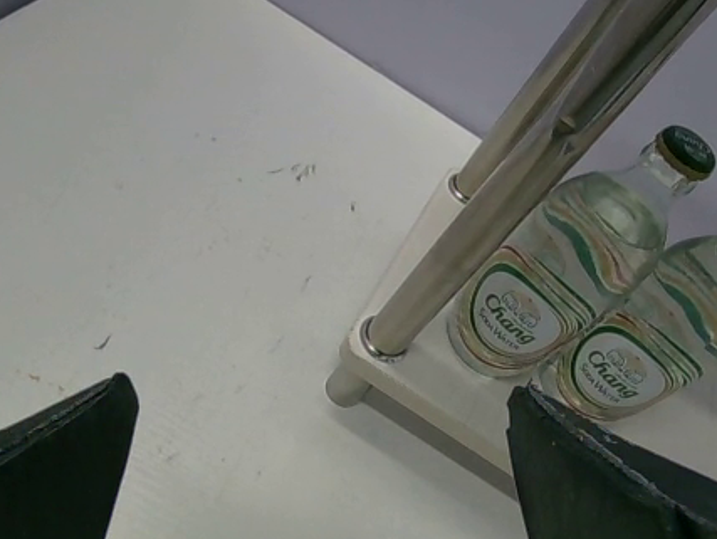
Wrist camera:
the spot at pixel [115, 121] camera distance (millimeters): 477
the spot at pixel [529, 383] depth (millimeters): 397
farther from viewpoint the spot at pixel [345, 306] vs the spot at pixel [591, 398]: spot at pixel [345, 306]
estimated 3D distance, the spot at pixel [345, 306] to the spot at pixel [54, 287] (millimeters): 187
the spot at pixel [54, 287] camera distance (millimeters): 384
